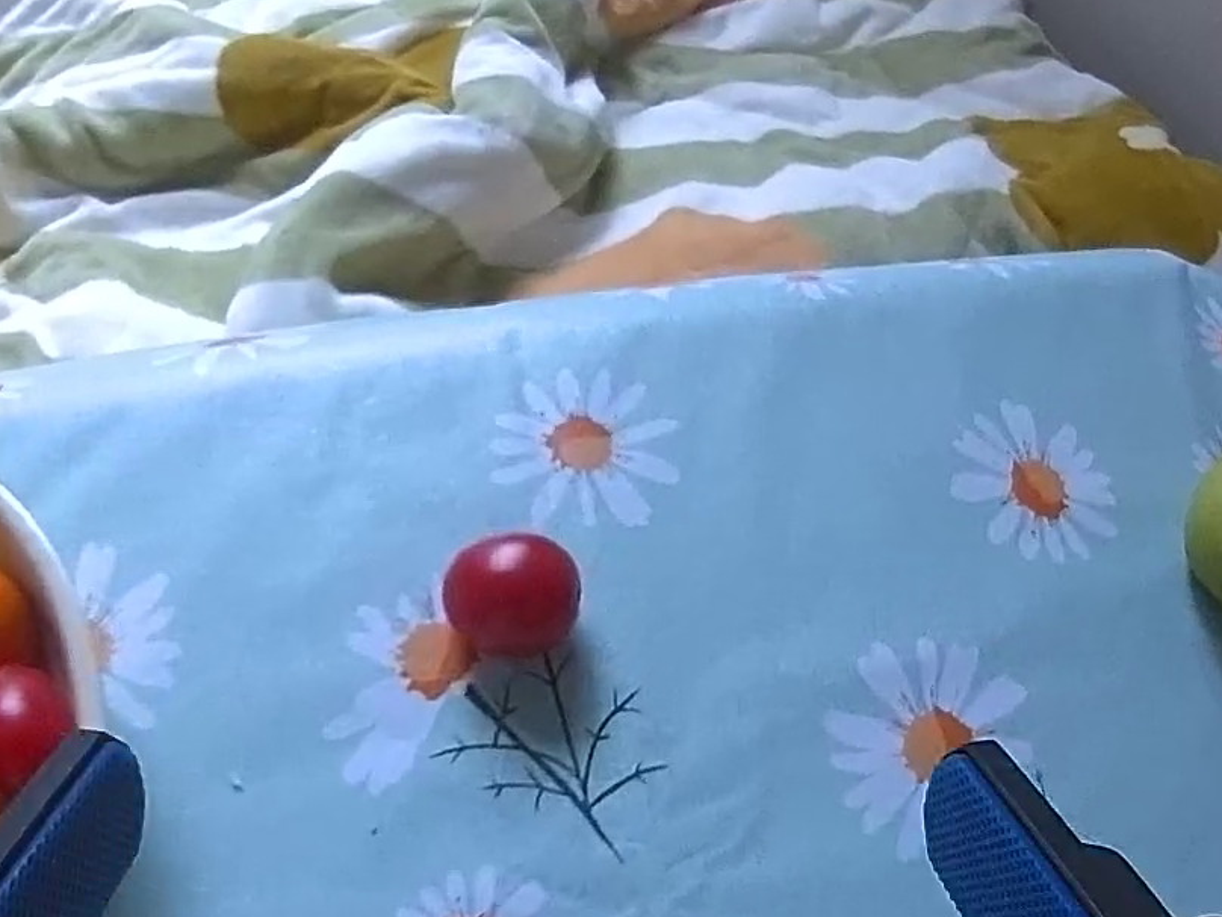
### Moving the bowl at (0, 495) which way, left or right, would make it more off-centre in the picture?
Left.

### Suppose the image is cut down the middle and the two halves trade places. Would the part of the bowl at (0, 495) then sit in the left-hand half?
No.

